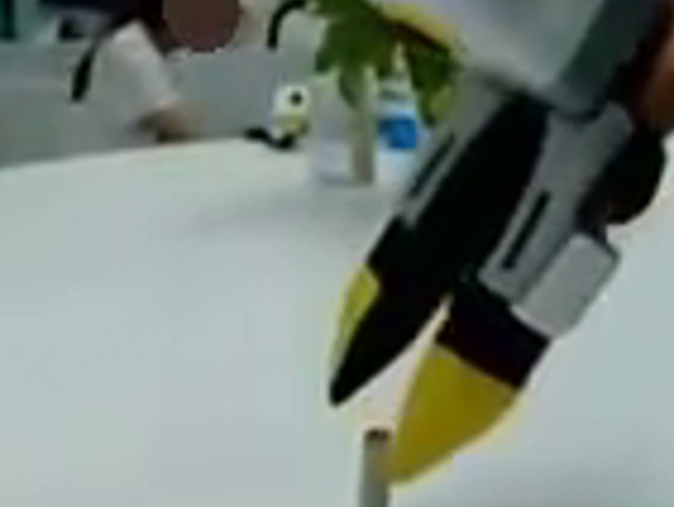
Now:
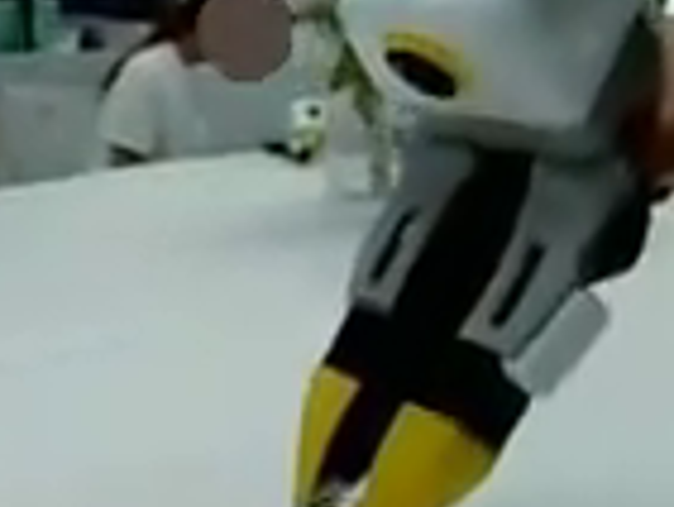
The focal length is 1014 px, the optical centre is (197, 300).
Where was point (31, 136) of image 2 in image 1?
[9, 124]
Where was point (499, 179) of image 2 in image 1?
[520, 120]
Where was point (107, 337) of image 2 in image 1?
[89, 314]
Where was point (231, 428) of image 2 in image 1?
[217, 402]
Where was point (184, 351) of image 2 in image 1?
[167, 328]
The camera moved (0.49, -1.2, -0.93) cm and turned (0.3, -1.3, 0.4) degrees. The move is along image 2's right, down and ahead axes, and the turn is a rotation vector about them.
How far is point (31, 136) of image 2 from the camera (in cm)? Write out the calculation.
Same point in image 1: (9, 124)
Lens distortion: small
With the camera's turn undone = (9, 124) rotated by (-0.3, 1.3, -0.4) degrees = (32, 131)
Disparity in y = 131 − 136 = -5 px, too small to triangulate
Depth ≈ 290.8 cm
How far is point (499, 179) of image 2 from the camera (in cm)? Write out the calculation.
Same point in image 1: (520, 120)
Lens distortion: too large to triangulate
Depth ≈ 29.7 cm
